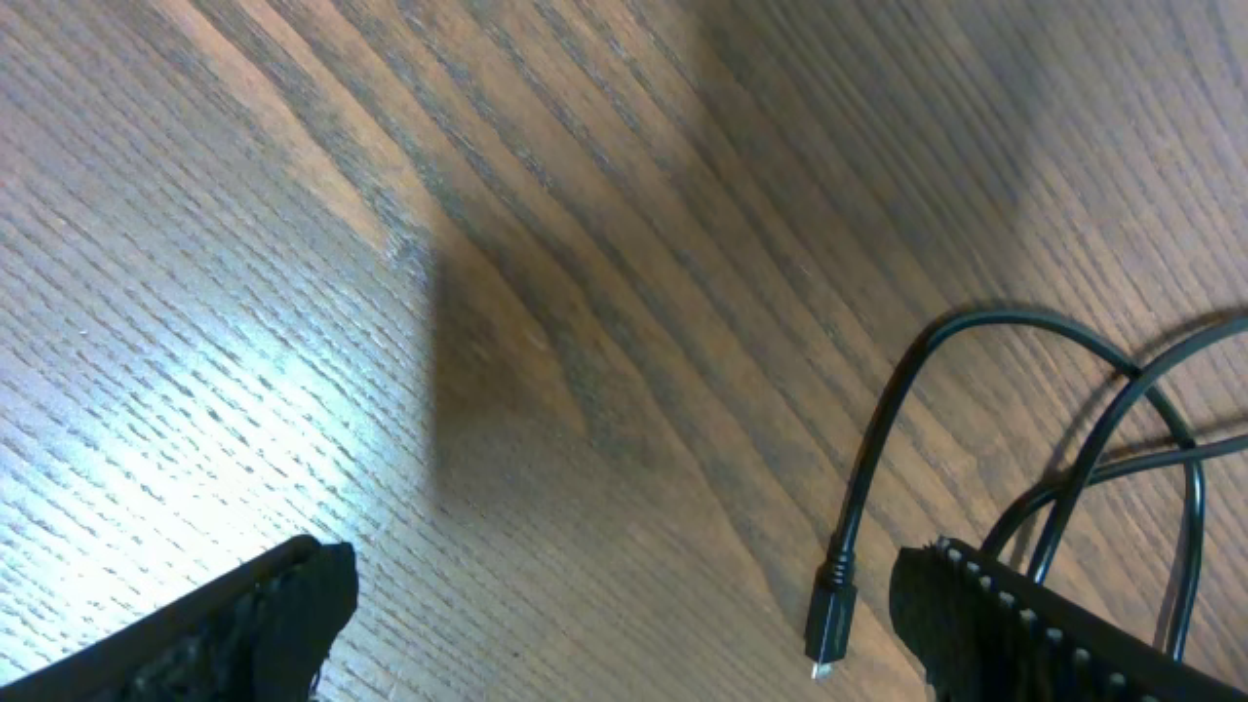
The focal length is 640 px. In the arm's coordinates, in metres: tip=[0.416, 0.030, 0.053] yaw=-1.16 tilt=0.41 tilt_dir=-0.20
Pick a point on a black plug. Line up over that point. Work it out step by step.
Black plug: at (829, 617)
Going straight down, the gripper lands at: (563, 458)
Error right in the picture ~ 0.073 m
Error up in the picture ~ -0.048 m
Picture right, in the arm's axes = (cos(yaw), sin(yaw)) = (cos(-1.16), sin(-1.16)) = (0.399, -0.917)
Picture up, in the arm's axes = (-sin(yaw), cos(yaw)) = (0.917, 0.399)
Move = error right * picture right + error up * picture up = 0.073 * (0.399, -0.917) + (-0.048) * (0.917, 0.399) = (-0.015, -0.086) m
New position = tip + move = (0.416, 0.030) + (-0.015, -0.086) = (0.401, -0.056) m
Length of the move = sqrt((-0.015)**2 + (-0.086)**2) = 0.087 m
Already lined up (within 0.02 m)? 0.087 >= 0.02, so no
